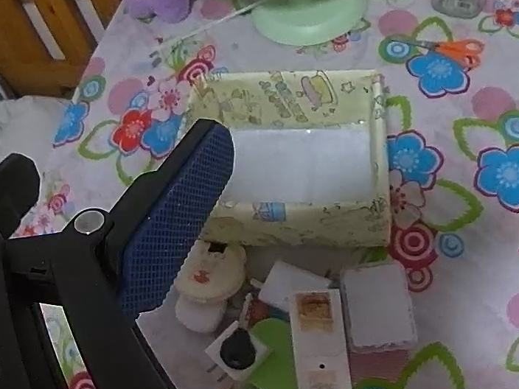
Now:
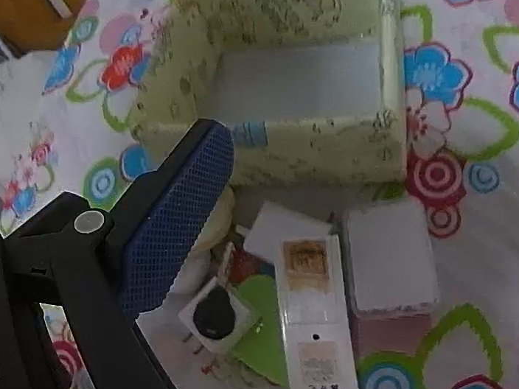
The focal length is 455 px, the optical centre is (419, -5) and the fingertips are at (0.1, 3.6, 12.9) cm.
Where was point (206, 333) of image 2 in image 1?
[231, 364]
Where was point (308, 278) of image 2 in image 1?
[316, 322]
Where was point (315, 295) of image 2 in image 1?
[321, 335]
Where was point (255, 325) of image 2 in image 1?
[268, 357]
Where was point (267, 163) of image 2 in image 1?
[280, 232]
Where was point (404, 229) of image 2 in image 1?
[389, 284]
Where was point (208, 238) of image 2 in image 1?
[224, 287]
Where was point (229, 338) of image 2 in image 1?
[249, 369]
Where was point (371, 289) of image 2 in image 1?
[363, 330]
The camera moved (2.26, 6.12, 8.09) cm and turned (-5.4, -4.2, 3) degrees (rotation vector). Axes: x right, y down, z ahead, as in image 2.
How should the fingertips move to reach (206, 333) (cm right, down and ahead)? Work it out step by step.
Same point in image 1: (231, 364)
Lens distortion: large, but it mostly cancels out here
Without the rotation = (231, 364) rotated by (5.4, 4.2, -3) degrees = (297, 298)
Disparity in x = 297 - 206 = 91 px
Pixels from centre = 297 - 419 = -122 px
Depth = (focal length * move right - pixels from centre * move ahead) / disparity = (455 * 2.26 - (-122) * 8.09) / 91 = (1028.3 - (-986.98)) / 91 = 2015.28 / 91 = 22.1 cm
Right of the camera ~ -14.6 cm
Down from the camera ~ 23.1 cm
Offset = (right, down, depth) - fingertips = (-14.6, 23.1, 22.1) - (0.1, 3.6, 12.9) = (-14.7, 19.5, 9.2) cm
Would the fingertips close on that exact spot? no
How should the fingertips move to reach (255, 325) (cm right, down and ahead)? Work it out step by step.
Same point in image 1: (268, 357)
Lens distortion: large, but it mostly cancels out here
Without the rotation = (268, 357) rotated by (5.4, 4.2, -3) degrees = (329, 292)
Disparity in x = 329 - 255 = 74 px
Pixels from centre = 329 - 419 = -90 px
Depth = (focal length * move right - pixels from centre * move ahead) / disparity = (455 * 2.26 - (-90) * 8.09) / 74 = (1028.3 - (-728.1)) / 74 = 1756.4 / 74 = 23.7 cm
Right of the camera ~ -11.3 cm
Down from the camera ~ 22.7 cm
Offset = (right, down, depth) - fingertips = (-11.3, 22.7, 23.7) - (0.1, 3.6, 12.9) = (-11.4, 19.1, 10.8) cm
Would the fingertips close on that exact spot? no
